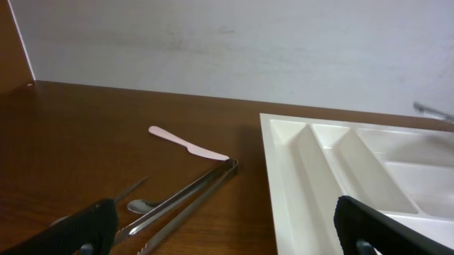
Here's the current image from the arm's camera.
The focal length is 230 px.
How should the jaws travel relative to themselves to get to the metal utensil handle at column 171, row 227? left: 6.6 centimeters, down: 15.1 centimeters and forward: 12.0 centimeters
